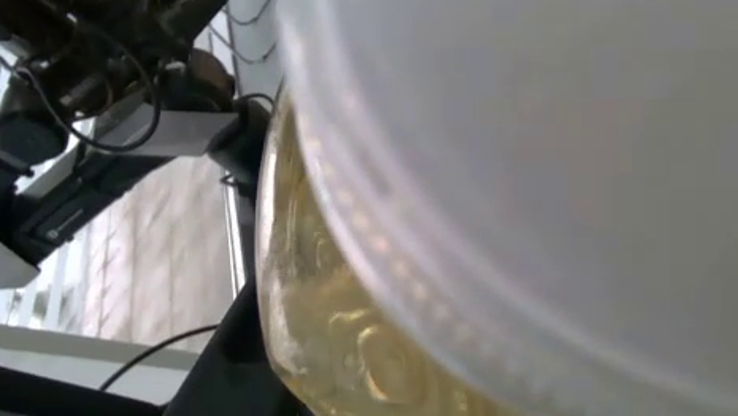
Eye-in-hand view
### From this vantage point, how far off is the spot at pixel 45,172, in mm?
roughly 552 millimeters

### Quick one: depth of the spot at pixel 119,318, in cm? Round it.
roughly 264 centimeters

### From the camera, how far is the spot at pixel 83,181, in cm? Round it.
roughly 54 centimeters

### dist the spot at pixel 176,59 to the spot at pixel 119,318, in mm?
roughly 2485 millimeters

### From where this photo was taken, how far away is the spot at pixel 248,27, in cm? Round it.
roughly 298 centimeters

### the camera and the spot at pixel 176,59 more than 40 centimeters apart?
yes

